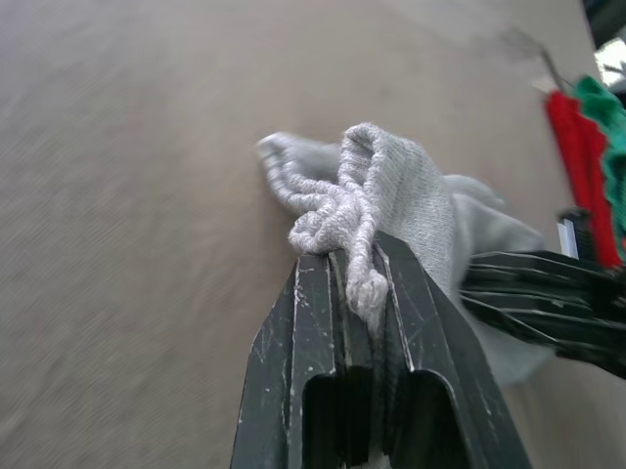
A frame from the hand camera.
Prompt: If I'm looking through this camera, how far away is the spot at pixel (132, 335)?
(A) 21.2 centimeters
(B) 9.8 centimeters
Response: B

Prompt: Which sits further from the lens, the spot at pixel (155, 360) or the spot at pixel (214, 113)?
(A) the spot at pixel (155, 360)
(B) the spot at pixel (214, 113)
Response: B

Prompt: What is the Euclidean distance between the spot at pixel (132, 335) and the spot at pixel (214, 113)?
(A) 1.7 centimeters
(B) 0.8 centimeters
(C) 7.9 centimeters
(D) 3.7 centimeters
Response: C

